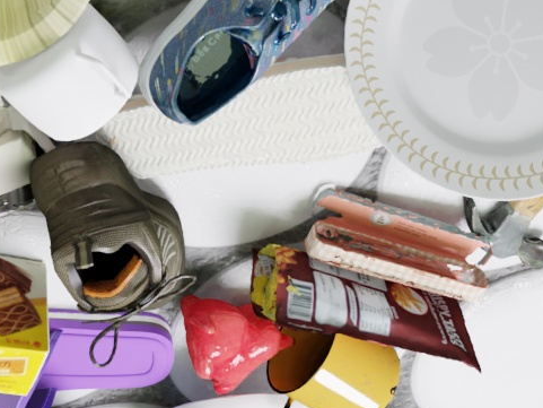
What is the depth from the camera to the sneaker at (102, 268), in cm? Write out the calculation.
Opposite edges: (35, 161), (114, 359)
Real size across the line of sight ≈ 17.8 cm
Apparent size = √((114 - 35)² + (359 - 161)²) = 213 px
Focal length ≈ 1040 px
Distance from the camera = focal length × real size / apparent size = 1040 × 17.8 / 213 = 86.9 cm
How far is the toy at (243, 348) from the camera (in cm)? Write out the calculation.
Opposite edges: (182, 298), (245, 379)
Real size across the line of sight ≈ 9.8 cm
Apparent size = √((245 - 182)² + (379 - 298)²) = 103 px
Distance from the camera = focal length × real size / apparent size = 1040 × 9.8 / 103 = 99.0 cm
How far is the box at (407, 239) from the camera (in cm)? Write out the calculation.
Opposite edges: (314, 223), (487, 279)
Real size across the line of sight ≈ 17.0 cm
Apparent size = √((487 - 314)² + (279 - 223)²) = 182 px
Distance from the camera = focal length × real size / apparent size = 1040 × 17.0 / 182 = 97.1 cm
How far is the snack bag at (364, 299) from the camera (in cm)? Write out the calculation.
Opposite edges: (250, 282), (467, 330)
Real size across the line of sight ≈ 20.7 cm
Apparent size = √((467 - 250)² + (330 - 282)²) = 222 px
Distance from the camera = focal length × real size / apparent size = 1040 × 20.7 / 222 = 97.0 cm
